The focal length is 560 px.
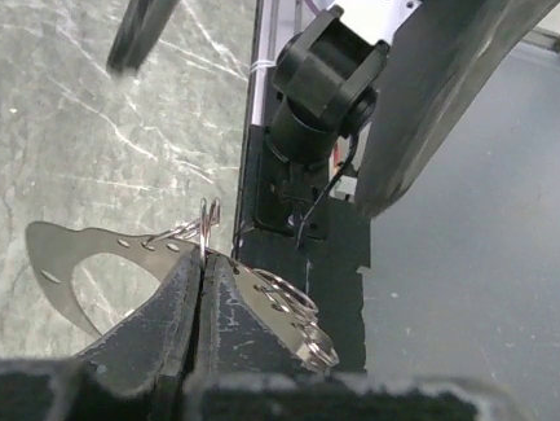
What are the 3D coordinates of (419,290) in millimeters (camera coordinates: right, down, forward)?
(124, 72, 518)

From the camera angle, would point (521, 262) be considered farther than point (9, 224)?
Yes

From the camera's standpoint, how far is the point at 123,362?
0.077 meters

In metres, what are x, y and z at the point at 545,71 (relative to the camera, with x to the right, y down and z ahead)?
(0.352, -0.186, 0.773)

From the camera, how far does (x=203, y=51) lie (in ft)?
1.936

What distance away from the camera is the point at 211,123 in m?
0.542

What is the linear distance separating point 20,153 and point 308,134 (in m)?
0.251

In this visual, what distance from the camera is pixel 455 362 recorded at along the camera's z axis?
0.493m

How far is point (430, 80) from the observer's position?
12.3cm

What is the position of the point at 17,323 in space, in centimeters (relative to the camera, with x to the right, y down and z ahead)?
(-19.0, 8.1, 38.9)

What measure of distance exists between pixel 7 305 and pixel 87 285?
5.9cm

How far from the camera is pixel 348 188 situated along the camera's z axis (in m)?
0.550

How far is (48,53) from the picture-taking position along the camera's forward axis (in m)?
0.521

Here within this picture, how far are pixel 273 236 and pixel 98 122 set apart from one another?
7.51 inches

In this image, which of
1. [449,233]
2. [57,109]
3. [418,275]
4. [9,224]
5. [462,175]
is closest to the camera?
[9,224]

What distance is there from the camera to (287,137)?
51.4cm

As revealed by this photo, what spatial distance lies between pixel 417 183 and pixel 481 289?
122mm

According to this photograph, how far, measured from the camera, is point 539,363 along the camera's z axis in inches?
20.55

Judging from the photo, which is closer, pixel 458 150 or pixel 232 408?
pixel 232 408

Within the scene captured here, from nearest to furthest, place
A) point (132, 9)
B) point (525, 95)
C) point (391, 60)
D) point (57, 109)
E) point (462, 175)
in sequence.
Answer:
1. point (132, 9)
2. point (391, 60)
3. point (57, 109)
4. point (462, 175)
5. point (525, 95)

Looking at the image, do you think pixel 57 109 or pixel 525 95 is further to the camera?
pixel 525 95

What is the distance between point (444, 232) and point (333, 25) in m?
0.241

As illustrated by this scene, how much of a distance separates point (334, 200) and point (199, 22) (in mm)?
253
